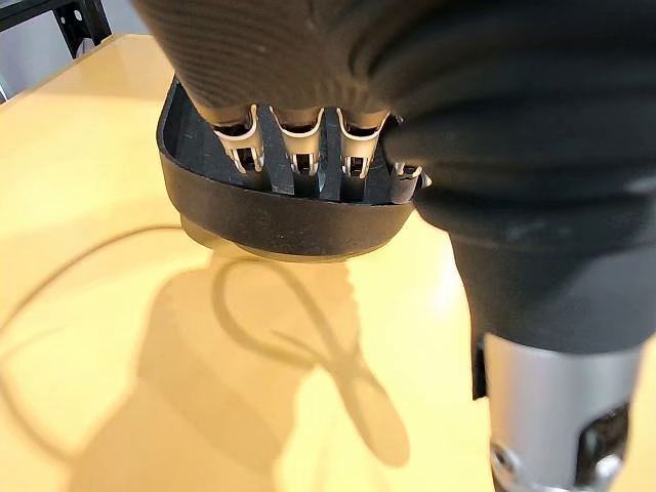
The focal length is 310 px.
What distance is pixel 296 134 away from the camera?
12.1 cm

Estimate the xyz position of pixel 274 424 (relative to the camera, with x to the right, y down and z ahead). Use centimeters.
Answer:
(-2.6, 7.0, 12.8)

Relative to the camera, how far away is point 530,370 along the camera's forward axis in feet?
0.19

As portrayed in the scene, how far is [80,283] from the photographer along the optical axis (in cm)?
16.6

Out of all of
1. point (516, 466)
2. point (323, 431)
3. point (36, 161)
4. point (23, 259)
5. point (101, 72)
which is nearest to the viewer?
point (516, 466)

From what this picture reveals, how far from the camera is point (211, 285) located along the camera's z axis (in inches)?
6.83

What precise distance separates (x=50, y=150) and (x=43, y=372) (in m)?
0.21

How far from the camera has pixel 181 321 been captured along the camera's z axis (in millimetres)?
157

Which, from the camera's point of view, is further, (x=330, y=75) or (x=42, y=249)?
(x=42, y=249)

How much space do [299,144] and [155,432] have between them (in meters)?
0.13

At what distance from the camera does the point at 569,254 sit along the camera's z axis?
49 mm

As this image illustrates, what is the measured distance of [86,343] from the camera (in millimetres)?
144

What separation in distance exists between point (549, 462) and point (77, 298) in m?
0.20

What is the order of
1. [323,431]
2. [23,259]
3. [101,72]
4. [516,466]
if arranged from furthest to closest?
[101,72] → [23,259] → [323,431] → [516,466]

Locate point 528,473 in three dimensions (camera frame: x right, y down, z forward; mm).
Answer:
(40, 45, 63)

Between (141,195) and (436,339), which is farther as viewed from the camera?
(141,195)

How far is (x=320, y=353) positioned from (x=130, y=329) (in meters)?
0.09

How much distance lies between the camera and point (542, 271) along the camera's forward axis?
51 mm

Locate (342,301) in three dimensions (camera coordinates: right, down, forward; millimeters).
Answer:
(4, 26, 174)

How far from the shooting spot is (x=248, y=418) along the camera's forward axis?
129 millimetres

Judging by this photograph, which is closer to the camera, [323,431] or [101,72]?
[323,431]

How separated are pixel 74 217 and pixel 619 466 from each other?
275 millimetres
